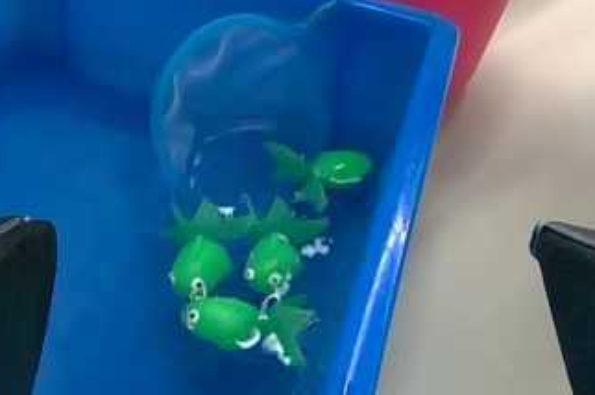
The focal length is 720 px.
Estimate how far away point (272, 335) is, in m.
0.211
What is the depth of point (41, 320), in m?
0.095
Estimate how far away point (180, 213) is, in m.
0.233
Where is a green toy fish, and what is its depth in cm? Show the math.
Position in the image: (222, 322)
Endpoints: (183, 309), (296, 336)
Size in pixels = √((296 - 183)² + (336 - 309)²) = 116 px
Actual size ≈ 3.4 cm
Depth = focal length · actual size / size in pixels = 720 · 3.4 / 116 = 21.1 cm
